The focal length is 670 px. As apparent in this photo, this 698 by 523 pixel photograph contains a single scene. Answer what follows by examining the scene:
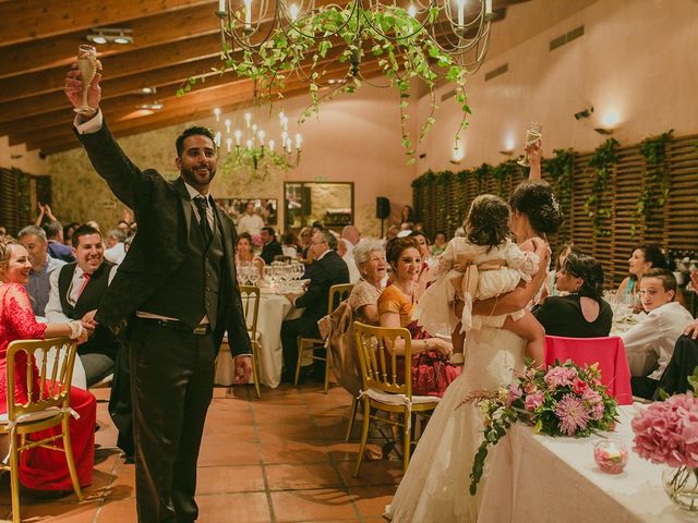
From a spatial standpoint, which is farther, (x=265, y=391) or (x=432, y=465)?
(x=265, y=391)

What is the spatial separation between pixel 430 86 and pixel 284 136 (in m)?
5.45

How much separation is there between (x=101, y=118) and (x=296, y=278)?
5.11 m

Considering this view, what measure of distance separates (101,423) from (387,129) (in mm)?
13113

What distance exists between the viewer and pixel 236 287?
2848 mm

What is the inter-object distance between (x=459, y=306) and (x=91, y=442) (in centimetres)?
228

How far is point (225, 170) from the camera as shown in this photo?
9438 millimetres

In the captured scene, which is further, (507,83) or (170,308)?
(507,83)

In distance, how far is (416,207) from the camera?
16812 mm

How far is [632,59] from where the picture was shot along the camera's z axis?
7.86 m

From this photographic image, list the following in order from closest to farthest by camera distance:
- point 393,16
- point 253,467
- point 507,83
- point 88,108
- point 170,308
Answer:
point 88,108 → point 170,308 → point 393,16 → point 253,467 → point 507,83

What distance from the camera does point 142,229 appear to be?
252 cm

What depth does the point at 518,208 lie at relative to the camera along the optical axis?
308 centimetres

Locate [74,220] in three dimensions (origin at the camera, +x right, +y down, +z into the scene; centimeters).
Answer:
(-642, -96, 1557)

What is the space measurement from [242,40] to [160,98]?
9.80 m

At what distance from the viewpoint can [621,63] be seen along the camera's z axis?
8078 millimetres

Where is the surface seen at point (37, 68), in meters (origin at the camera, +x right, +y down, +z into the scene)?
(-3.64, -2.26, 7.78)

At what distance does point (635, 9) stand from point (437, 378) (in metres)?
6.00

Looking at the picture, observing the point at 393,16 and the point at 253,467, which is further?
the point at 253,467

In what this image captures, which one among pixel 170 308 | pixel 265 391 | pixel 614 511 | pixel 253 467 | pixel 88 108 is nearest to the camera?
pixel 614 511

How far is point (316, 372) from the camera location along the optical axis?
653cm

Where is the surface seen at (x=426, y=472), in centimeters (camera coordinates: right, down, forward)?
(36, 96, 304)

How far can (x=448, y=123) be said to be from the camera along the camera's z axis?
14539mm
